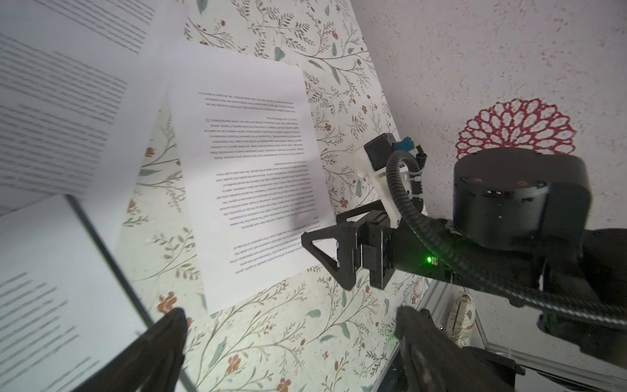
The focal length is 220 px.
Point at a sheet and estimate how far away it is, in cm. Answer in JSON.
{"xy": [253, 177], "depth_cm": 28.6}
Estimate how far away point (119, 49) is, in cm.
22.5
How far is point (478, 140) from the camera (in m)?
0.477
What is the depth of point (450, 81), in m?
0.476
